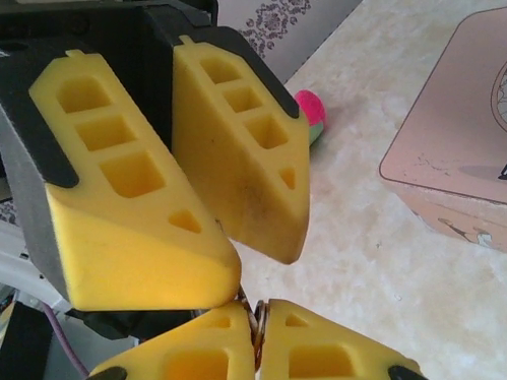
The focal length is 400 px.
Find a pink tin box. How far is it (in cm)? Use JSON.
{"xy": [479, 161], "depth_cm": 26.5}
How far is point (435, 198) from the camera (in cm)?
28.2
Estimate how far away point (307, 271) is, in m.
0.426
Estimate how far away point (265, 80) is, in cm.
11.7
